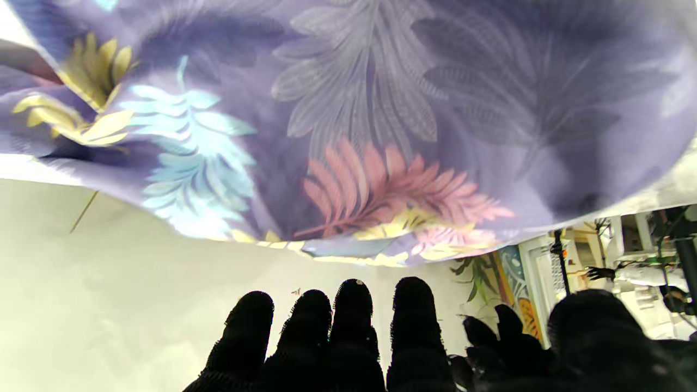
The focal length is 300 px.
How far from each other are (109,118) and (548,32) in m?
0.18

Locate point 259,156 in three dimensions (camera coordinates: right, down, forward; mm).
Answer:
(-35, -18, 128)

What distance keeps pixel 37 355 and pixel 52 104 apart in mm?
401

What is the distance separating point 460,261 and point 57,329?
0.91 meters

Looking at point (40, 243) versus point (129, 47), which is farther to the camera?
point (40, 243)

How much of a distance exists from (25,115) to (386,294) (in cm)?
66.4

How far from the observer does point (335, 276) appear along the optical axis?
2.064 feet

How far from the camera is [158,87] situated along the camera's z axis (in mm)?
124

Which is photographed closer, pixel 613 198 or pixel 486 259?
pixel 613 198

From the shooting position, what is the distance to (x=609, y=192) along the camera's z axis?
11.3cm

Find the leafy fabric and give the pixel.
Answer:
(348, 109)

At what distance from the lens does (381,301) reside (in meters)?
0.68

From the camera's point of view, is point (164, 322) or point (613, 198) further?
point (164, 322)

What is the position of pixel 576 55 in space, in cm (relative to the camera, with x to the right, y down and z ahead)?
(7.6, -4.7, 9.5)

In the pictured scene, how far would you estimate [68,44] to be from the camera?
0.12 meters

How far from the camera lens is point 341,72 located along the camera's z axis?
11.6cm

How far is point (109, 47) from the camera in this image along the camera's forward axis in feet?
0.43

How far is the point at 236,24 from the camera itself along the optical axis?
11.4cm
